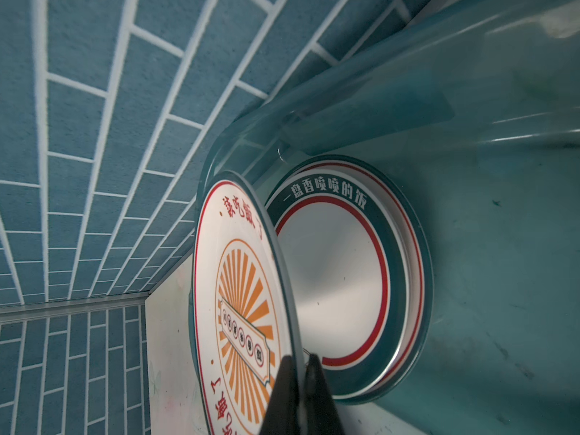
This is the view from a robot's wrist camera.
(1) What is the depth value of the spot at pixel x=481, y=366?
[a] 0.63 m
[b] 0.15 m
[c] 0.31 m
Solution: [b] 0.15 m
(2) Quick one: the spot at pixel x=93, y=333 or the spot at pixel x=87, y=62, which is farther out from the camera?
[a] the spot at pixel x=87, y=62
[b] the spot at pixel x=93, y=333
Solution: [b] the spot at pixel x=93, y=333
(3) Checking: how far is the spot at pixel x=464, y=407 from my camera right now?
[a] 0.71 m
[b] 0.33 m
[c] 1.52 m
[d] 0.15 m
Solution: [d] 0.15 m
